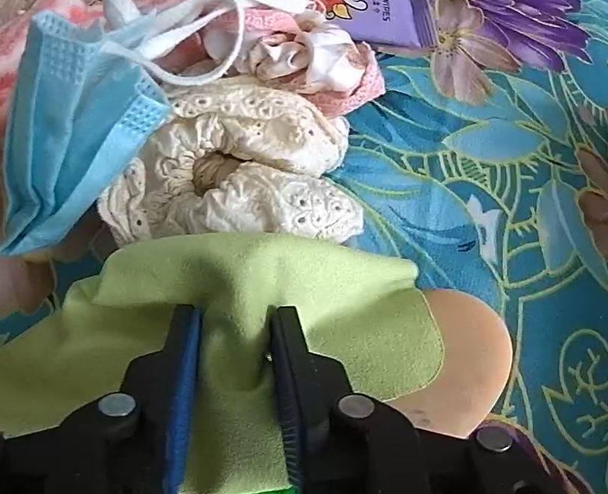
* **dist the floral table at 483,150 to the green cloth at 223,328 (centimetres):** 13.4
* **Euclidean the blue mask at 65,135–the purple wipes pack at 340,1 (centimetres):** 16.2
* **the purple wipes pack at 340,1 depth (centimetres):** 20.8
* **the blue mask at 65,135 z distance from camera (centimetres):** 10.7
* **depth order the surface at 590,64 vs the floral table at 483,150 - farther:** surface at 590,64
